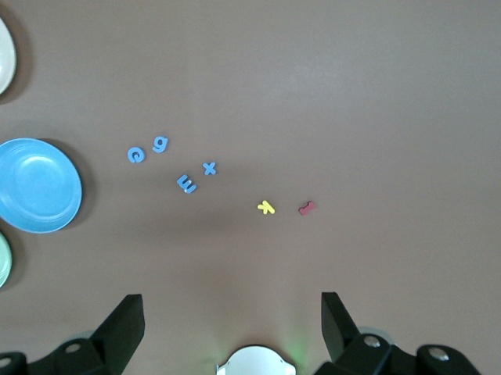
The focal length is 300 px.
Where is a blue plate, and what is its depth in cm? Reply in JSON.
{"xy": [41, 185], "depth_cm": 62.9}
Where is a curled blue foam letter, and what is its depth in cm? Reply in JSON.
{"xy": [136, 155], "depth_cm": 61.4}
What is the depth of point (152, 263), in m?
0.674
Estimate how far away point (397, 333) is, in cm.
70.2
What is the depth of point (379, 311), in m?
0.689
